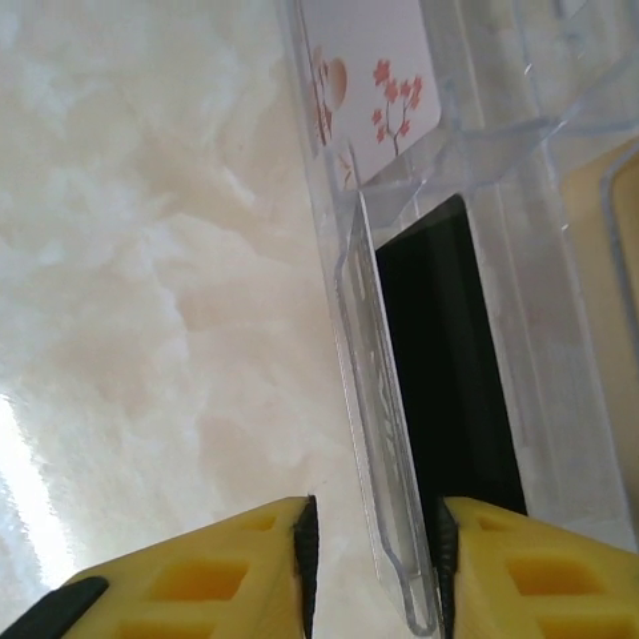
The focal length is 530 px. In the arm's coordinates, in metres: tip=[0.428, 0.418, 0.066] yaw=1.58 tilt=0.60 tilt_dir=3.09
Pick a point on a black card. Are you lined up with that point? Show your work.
Black card: at (449, 373)
Where the gripper would land if it went straight down: (369, 483)
Gap right in the picture ≈ 0.015 m
Gap up in the picture ≈ 0.027 m
Picture right, in the arm's axes = (cos(yaw), sin(yaw)) = (cos(1.58), sin(1.58)) = (-0.009, 1.000)
Picture up, in the arm's axes = (-sin(yaw), cos(yaw)) = (-1.000, -0.009)
Move = gap right * picture right + gap up * picture up = 0.015 * (-0.009, 1.000) + 0.027 * (-1.000, -0.009) = (-0.027, 0.015) m
New position = tip + move = (0.428, 0.418) + (-0.027, 0.015) = (0.401, 0.433) m
Length of the move = sqrt((-0.027)^2 + 0.015^2) = 0.031 m
Lined up (within 0.02 m)? 0.031 >= 0.02, so no
